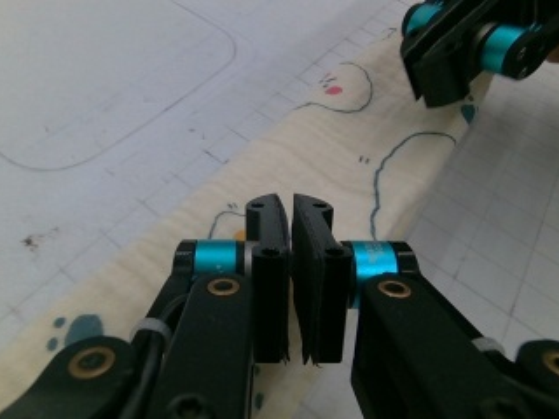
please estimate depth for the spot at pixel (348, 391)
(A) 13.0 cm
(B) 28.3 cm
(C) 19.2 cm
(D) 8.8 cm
A
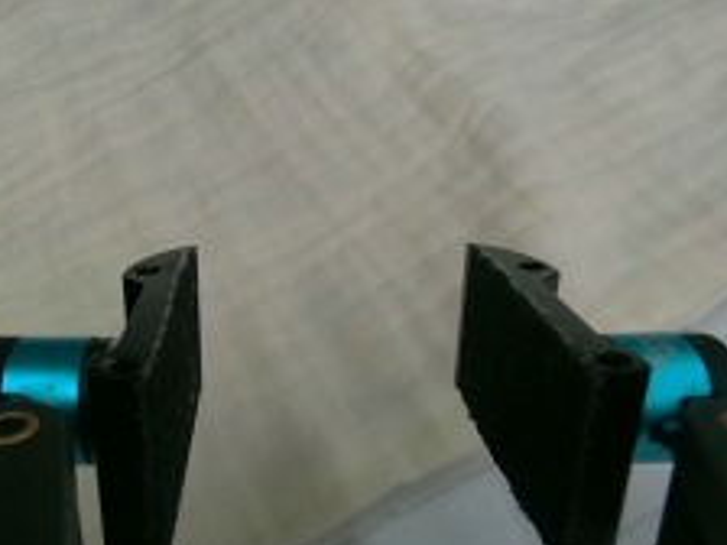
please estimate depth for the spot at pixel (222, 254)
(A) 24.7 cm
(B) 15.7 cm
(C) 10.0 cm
B
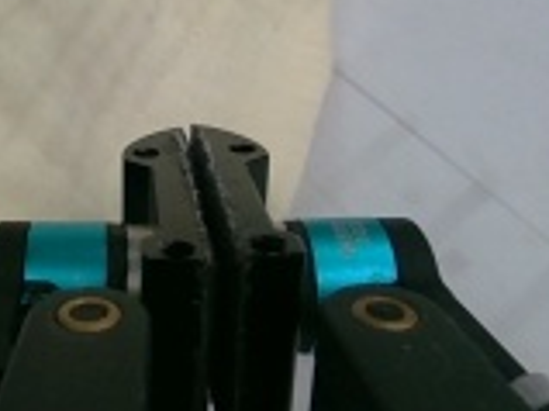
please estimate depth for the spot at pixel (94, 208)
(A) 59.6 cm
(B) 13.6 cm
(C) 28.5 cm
B
